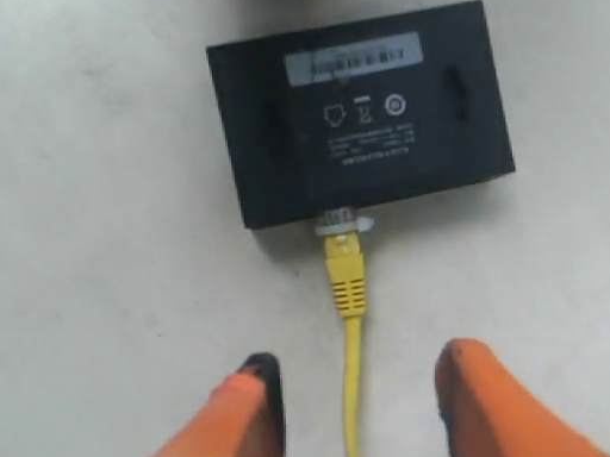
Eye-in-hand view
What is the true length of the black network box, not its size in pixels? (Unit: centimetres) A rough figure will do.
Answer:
8 centimetres
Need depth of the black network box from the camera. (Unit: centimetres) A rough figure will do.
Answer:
17 centimetres
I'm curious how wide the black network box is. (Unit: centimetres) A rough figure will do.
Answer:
5 centimetres
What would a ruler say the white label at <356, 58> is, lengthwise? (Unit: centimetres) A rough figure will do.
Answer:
4 centimetres
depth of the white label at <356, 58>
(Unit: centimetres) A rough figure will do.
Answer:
17 centimetres
